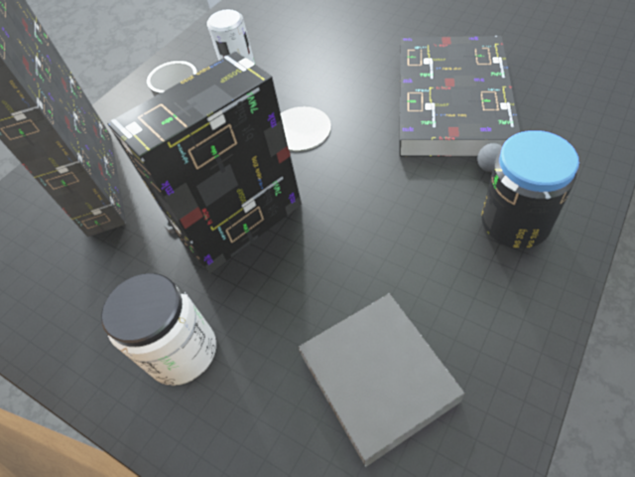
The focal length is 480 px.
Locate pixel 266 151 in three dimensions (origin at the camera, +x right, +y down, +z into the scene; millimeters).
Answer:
(-59, -100, 561)

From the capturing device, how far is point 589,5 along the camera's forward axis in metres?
0.866

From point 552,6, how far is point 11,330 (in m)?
1.019

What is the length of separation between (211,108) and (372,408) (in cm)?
33.6

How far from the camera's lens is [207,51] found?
2.985 ft

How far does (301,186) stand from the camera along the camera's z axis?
0.692 metres

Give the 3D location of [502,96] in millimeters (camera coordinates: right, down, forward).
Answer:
(278, -212, 702)

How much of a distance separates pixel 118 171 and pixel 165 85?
0.488ft

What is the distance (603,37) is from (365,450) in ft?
2.631

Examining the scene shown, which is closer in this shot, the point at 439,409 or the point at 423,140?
the point at 439,409

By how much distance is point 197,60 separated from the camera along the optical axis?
89.7 centimetres

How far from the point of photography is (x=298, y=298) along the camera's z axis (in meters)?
0.589

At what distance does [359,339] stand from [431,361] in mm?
79

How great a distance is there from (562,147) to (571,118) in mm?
238

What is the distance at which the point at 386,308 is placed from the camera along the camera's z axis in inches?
20.99

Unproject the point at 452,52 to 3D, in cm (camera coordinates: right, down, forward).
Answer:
(22.3, -30.6, 77.6)

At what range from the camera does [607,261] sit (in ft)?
1.852

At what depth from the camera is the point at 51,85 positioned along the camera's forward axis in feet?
1.936

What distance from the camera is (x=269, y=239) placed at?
2.115ft

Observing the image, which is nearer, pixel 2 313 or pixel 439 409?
pixel 439 409
